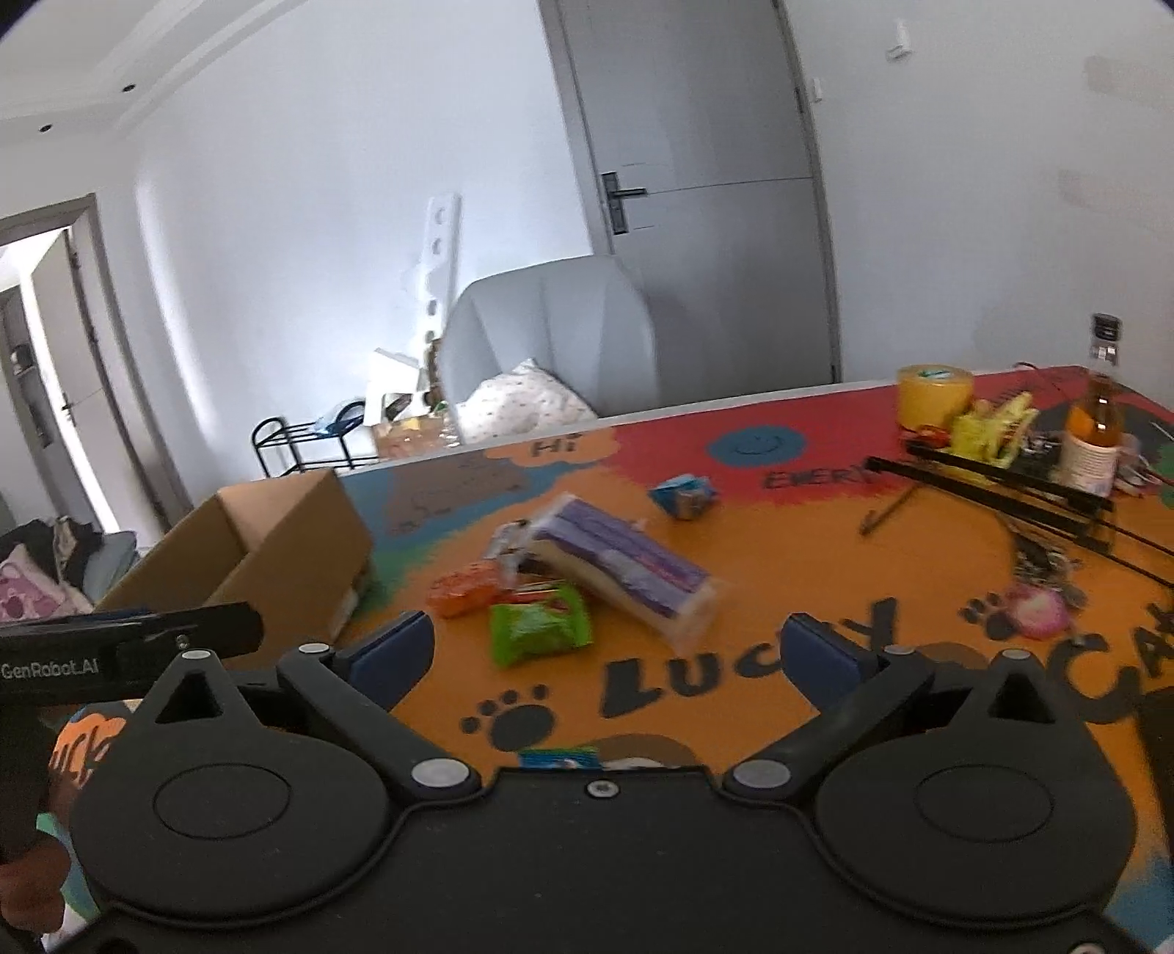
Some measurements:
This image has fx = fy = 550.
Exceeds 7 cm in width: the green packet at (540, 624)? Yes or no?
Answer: No.
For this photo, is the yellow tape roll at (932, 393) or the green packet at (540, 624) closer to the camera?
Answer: green packet
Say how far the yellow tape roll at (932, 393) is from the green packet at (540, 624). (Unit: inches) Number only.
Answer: 16.0
